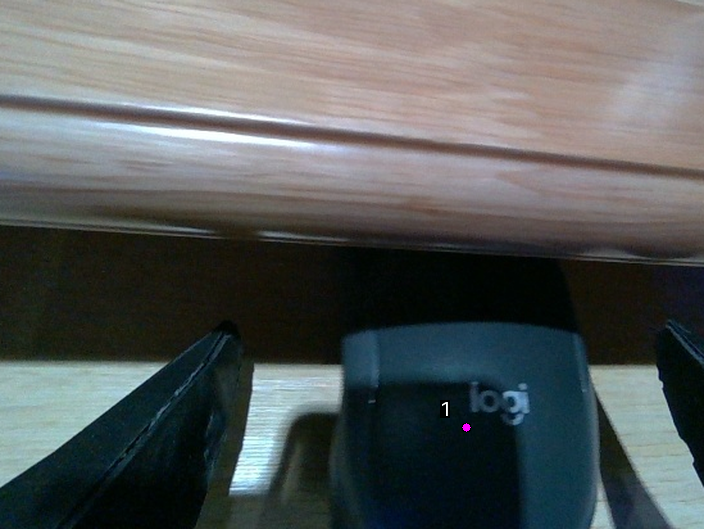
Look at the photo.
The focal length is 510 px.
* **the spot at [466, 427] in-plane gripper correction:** right by 0.4 centimeters; down by 0.6 centimeters
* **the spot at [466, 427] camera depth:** 9.0 centimeters
